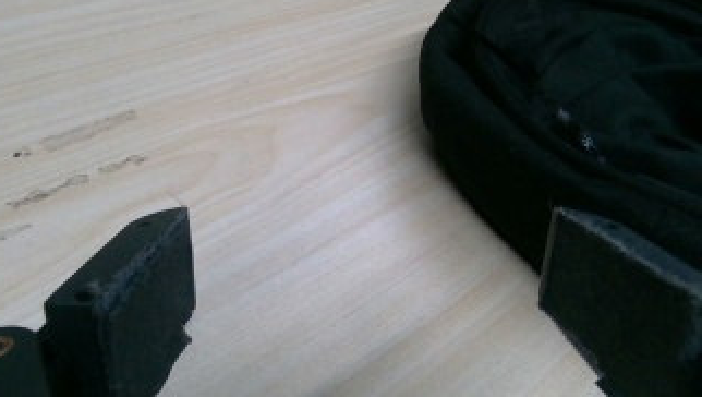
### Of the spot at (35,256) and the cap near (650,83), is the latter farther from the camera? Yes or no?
yes

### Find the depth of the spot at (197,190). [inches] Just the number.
7.5

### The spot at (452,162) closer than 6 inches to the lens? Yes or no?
no

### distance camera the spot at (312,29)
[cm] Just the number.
27.1

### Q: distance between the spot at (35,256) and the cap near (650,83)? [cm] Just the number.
25.5

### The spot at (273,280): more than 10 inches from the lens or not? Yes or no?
no

